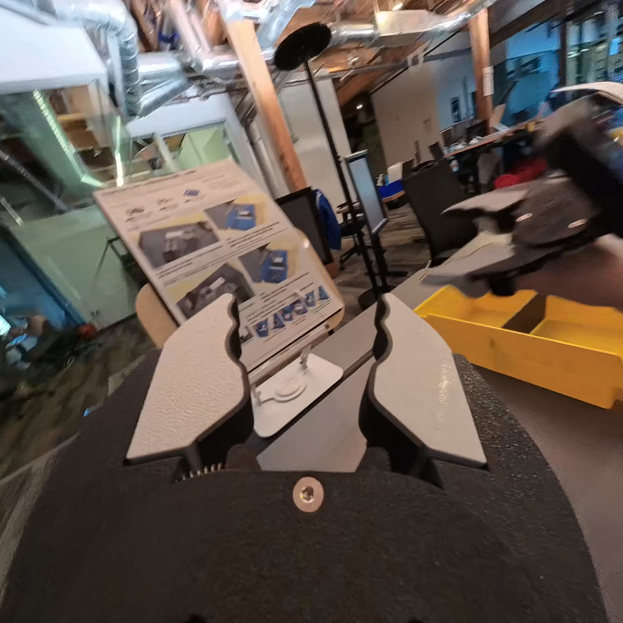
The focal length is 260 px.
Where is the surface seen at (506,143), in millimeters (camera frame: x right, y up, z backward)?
(3019, 2598, -4044)

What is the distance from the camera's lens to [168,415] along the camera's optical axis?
6.7 cm

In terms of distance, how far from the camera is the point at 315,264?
0.550 meters

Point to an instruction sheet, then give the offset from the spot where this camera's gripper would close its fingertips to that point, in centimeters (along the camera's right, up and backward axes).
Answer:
(215, 242), offset (-17.4, 11.7, -33.5)

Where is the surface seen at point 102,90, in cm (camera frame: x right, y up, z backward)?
(-169.9, 179.1, -212.0)

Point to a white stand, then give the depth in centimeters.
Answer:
(296, 391), 58.0 centimeters

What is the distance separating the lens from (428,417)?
0.068 metres

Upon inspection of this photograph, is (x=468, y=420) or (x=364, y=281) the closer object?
(x=468, y=420)

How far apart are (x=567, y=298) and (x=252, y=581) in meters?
0.336

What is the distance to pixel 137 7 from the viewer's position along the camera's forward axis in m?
2.667

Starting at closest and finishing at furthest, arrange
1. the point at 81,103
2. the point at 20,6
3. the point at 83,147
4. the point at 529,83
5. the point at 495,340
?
the point at 495,340
the point at 20,6
the point at 81,103
the point at 83,147
the point at 529,83

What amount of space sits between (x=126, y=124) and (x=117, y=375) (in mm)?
2907

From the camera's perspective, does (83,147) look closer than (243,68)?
No

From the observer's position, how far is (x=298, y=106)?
16.030 ft

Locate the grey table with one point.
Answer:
(539, 438)

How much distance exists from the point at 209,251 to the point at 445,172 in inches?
60.61

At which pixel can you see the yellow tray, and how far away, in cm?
(522, 347), 38.5 cm

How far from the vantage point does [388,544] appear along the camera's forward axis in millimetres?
43

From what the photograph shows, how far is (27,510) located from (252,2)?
4.587 metres

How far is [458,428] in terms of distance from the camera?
0.215 ft

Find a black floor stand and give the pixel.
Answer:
[337,168]

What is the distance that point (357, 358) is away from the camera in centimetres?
62.2
